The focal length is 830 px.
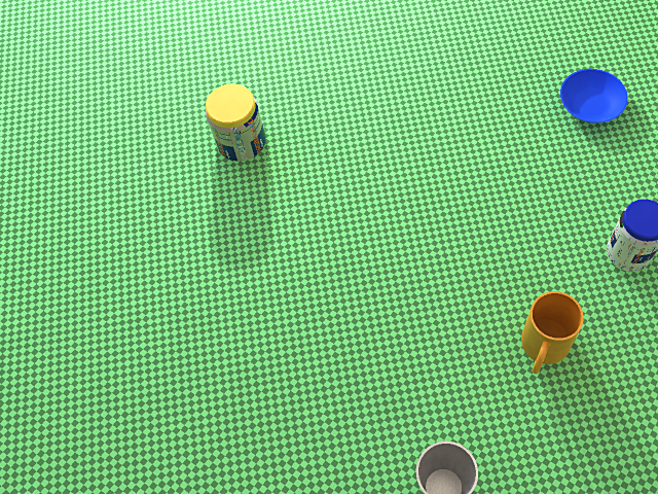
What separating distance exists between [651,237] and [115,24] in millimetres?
1055

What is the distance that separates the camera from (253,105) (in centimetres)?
136.4

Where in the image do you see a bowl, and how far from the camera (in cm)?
(593, 96), 144.9 cm

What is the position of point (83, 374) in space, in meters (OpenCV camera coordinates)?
(-0.374, 0.194, 1.293)

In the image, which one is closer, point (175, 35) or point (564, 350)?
point (564, 350)

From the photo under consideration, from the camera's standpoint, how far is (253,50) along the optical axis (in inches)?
61.37

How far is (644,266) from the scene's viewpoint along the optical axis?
4.195 feet

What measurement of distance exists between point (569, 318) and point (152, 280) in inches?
25.82

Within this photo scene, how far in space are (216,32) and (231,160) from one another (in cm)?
29.6

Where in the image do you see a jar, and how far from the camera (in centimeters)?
(235,121), 135.1 centimeters

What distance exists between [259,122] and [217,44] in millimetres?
259

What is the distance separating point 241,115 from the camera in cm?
135.4

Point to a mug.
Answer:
[553,322]

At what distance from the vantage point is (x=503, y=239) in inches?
52.78

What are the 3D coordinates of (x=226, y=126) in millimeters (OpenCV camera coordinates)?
(-165, -195, 1357)

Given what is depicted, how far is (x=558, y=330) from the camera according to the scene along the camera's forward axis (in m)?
1.258

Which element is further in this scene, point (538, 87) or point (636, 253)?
point (538, 87)

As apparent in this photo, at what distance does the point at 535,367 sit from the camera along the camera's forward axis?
1.171 meters

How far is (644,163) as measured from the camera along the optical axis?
54.51 inches
